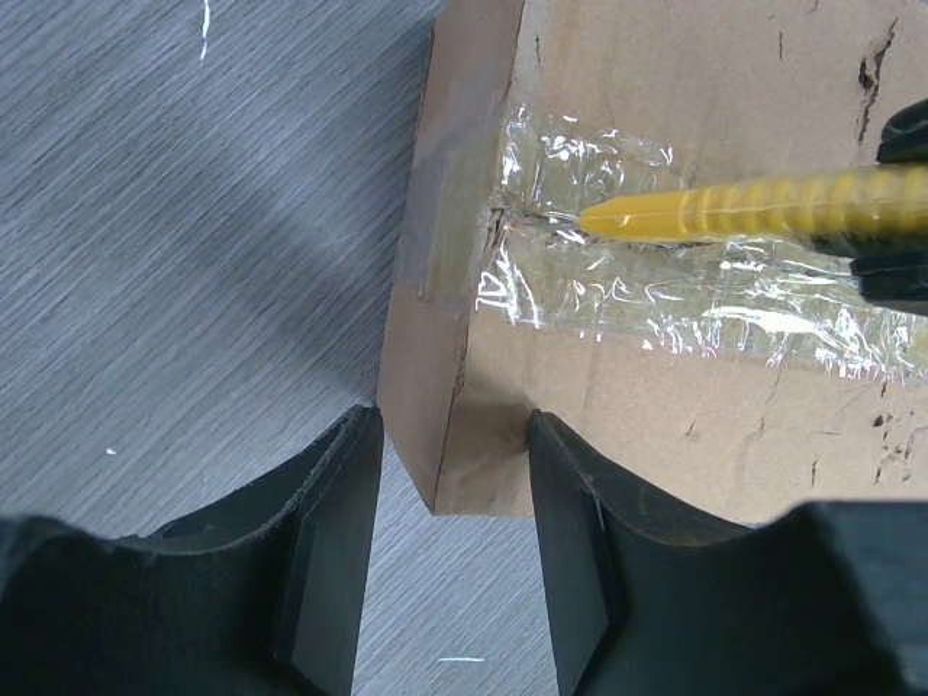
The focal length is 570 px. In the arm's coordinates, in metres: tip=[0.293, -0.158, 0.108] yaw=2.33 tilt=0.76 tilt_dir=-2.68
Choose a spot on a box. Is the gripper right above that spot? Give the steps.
Box: at (775, 86)
Going straight down, the gripper lands at: (452, 420)
Error right in the image: about 0.090 m
Error up in the image: about 0.089 m
Image right, in the arm's axes = (cos(yaw), sin(yaw)) = (cos(2.33), sin(2.33)) = (-0.688, 0.725)
Image up, in the arm's axes = (-sin(yaw), cos(yaw)) = (-0.725, -0.688)
Move = error right * image right + error up * image up = 0.090 * (-0.688, 0.725) + 0.089 * (-0.725, -0.688) = (-0.126, 0.004) m
Target = tip + move = (0.293, -0.158) + (-0.126, 0.004) = (0.167, -0.154) m
Distance to move = sqrt((-0.126)^2 + 0.004^2) = 0.126 m
Lined up (within 0.02 m)? 0.126 >= 0.02, so no
